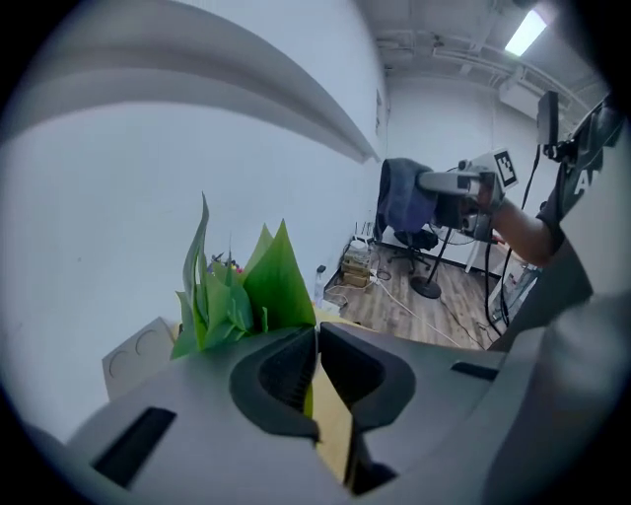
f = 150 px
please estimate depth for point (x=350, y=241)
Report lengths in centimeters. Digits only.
204.6
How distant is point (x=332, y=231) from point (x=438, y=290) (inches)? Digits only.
64.0
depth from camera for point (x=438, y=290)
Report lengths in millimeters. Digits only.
1586
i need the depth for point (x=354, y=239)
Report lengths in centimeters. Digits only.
197.6
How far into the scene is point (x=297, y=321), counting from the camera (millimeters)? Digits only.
101
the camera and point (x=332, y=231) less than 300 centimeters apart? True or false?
True.
